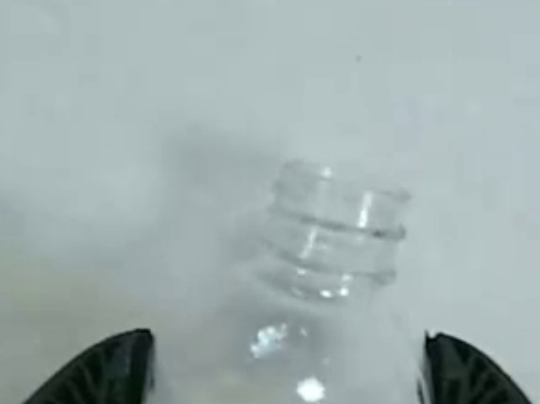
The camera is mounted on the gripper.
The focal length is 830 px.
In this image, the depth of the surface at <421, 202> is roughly 5.5 inches.
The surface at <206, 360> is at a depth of 5.4 inches.
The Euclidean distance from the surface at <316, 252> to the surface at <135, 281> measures 1.2 inches.
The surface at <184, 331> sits 5.3 inches from the camera.
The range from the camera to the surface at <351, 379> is 5.5 inches.
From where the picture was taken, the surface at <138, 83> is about 5.1 inches away.
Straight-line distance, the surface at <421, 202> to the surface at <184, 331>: 1.8 inches.
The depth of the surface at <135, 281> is 5.2 inches.
